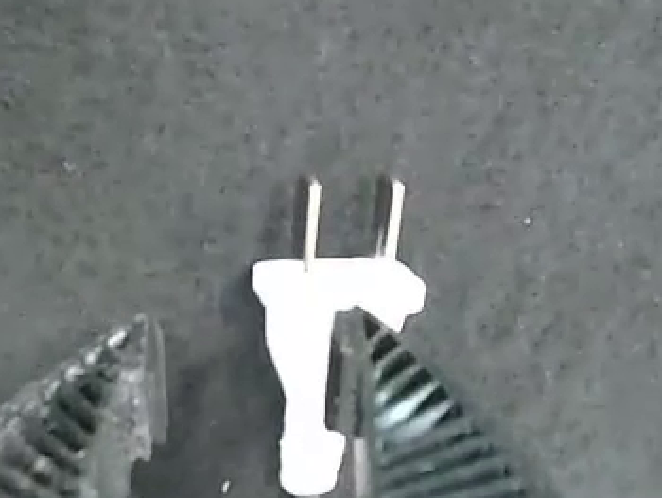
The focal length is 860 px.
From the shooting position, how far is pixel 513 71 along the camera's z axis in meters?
0.13

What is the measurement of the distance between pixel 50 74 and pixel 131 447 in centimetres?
5.0

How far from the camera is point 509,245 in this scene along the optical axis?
14.1 cm

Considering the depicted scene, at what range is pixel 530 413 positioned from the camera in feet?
0.50

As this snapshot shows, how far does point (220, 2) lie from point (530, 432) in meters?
0.09

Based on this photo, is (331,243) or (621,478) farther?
(621,478)

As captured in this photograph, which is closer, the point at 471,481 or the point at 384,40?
the point at 471,481

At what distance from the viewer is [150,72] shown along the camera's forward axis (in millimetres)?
115

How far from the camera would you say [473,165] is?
5.31 inches

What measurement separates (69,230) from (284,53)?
39 mm

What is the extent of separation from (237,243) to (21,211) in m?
0.03

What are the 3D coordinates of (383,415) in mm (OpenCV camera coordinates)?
(6, 20, 104)

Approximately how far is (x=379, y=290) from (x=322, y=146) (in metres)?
0.02

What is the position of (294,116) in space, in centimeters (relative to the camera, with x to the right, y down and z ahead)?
(-0.5, -1.9, 12.4)

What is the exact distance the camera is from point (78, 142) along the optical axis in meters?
0.12

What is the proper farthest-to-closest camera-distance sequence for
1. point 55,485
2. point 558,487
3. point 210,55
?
point 558,487
point 210,55
point 55,485

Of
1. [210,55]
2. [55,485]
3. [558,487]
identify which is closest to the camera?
[55,485]

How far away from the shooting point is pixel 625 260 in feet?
0.49

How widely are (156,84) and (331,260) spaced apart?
0.04m

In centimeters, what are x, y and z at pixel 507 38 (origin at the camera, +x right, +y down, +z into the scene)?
(2.6, -3.1, 13.0)

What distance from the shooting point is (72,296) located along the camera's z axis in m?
0.12

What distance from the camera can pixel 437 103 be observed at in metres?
0.13

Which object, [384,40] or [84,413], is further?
[384,40]
